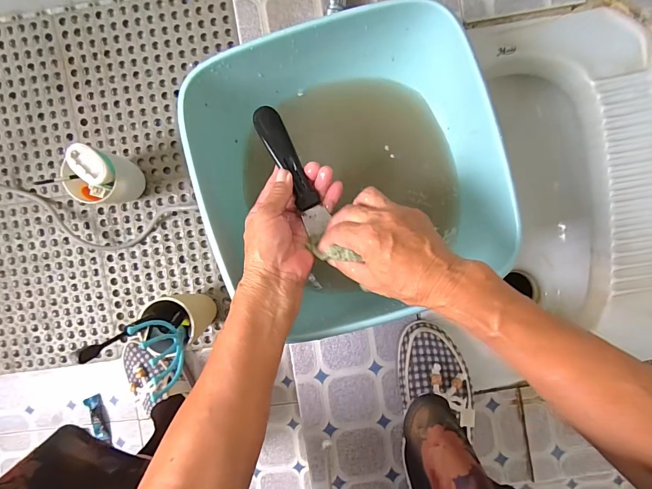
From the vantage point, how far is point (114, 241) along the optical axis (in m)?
0.614

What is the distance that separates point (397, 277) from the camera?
30.2 centimetres

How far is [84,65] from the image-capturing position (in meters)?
0.600

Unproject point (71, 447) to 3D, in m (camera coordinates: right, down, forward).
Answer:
(-0.298, 0.238, 0.426)

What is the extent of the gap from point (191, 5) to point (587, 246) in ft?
2.381

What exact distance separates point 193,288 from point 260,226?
0.321 m

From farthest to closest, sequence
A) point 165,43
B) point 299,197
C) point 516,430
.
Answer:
point 165,43
point 516,430
point 299,197

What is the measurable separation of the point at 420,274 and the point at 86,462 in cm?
45.3

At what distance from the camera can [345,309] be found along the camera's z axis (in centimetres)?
41.3

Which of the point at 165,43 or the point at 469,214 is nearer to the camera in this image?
the point at 469,214

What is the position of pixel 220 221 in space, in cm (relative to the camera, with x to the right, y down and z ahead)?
(-12.1, -2.6, 41.8)

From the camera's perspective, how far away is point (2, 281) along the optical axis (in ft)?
2.065

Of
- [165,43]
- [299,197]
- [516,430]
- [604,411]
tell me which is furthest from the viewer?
[165,43]

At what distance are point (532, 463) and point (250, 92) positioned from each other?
2.006 ft

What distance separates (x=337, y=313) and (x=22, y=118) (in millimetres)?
626

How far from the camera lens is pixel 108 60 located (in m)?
0.597

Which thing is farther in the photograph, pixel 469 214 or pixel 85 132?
pixel 85 132

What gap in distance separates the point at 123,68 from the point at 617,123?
746mm

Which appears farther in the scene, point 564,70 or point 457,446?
point 564,70

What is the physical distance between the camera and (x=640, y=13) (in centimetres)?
48.3

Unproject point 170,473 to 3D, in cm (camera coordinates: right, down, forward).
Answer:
(-11.2, 16.5, 25.9)

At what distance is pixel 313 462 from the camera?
0.496 meters

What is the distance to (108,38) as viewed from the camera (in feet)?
1.948
